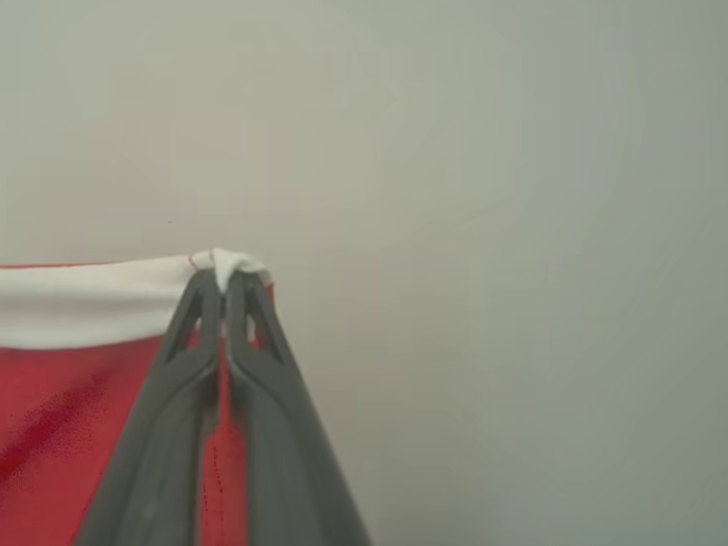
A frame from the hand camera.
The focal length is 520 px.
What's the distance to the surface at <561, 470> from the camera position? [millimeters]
413 millimeters
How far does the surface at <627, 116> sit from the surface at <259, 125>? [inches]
8.8 inches
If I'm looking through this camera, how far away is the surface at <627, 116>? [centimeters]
34.1 centimeters
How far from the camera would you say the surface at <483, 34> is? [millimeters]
331 millimeters
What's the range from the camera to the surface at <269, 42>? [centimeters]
33.5 centimeters
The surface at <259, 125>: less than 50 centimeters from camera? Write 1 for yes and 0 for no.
1
